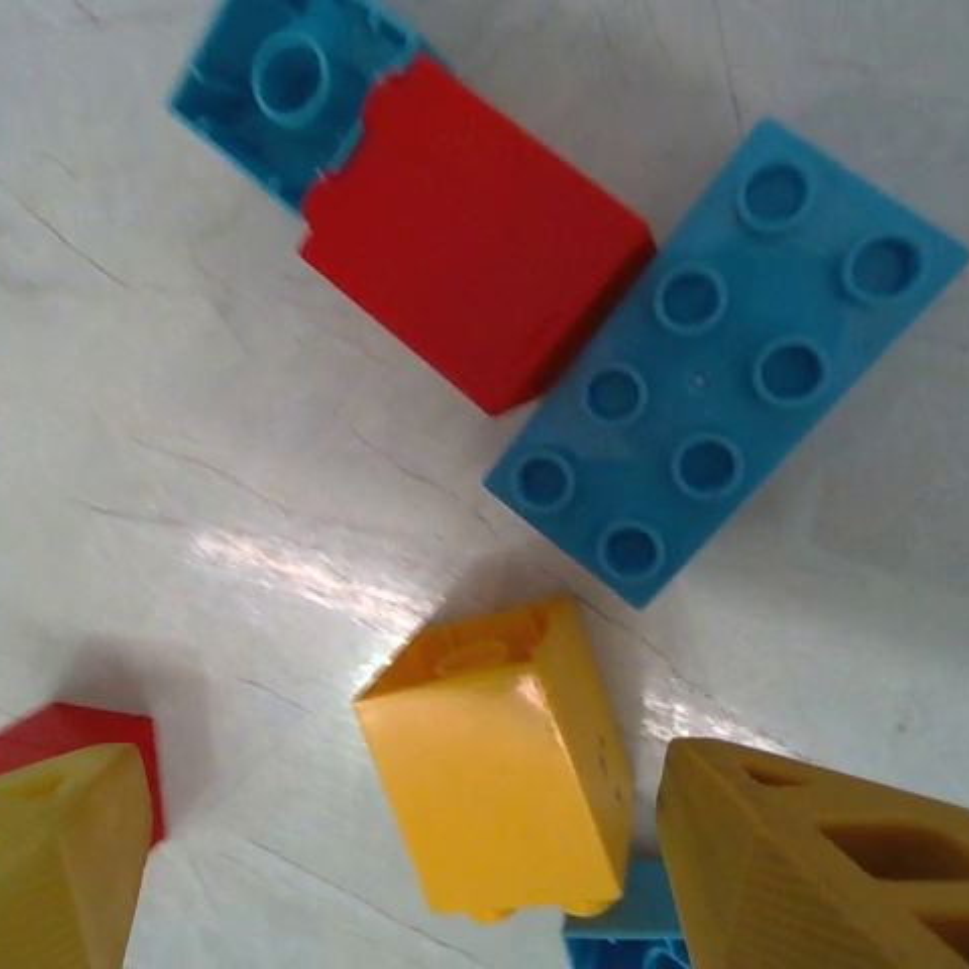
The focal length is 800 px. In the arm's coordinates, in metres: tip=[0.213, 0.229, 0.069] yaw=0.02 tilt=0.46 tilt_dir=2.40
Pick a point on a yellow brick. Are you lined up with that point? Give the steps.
Yellow brick: pixel (493, 741)
Where the gripper would land: (462, 695)
Error right in the picture ≈ 0.005 m
Error up in the picture ≈ -0.006 m
Picture right, in the arm's axes = (cos(yaw), sin(yaw)) = (cos(0.02), sin(0.02)) = (1.000, 0.020)
Picture up, in the arm's axes = (-sin(yaw), cos(yaw)) = (-0.020, 1.000)
Move = error right · picture right + error up · picture up = 0.005 · (1.000, 0.020) + (-0.006) · (-0.020, 1.000) = (0.005, -0.006) m
Goal = tip + move = (0.213, 0.229) + (0.005, -0.006) = (0.218, 0.223) m
Distance to move = √(0.005² + (-0.006)²) = 0.008 m
Lined up (within 0.02 m)? 0.008 < 0.02, so yes
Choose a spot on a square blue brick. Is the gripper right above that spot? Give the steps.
Square blue brick: pixel (794, 271)
Where the gripper would land: (462, 695)
Error right in the picture ≈ 0.042 m
Error up in the picture ≈ 0.060 m
Picture right, in the arm's axes = (cos(yaw), sin(yaw)) = (cos(0.02), sin(0.02)) = (1.000, 0.020)
Picture up, in the arm's axes = (-sin(yaw), cos(yaw)) = (-0.020, 1.000)
Move = error right · picture right + error up · picture up = 0.042 · (1.000, 0.020) + 0.060 · (-0.020, 1.000) = (0.041, 0.061) m
Goal = tip + move = (0.213, 0.229) + (0.041, 0.061) = (0.254, 0.290) m
Distance to move = √(0.041² + 0.061²) = 0.073 m
Lined up (within 0.02 m)? 0.073 ≥ 0.02, so no
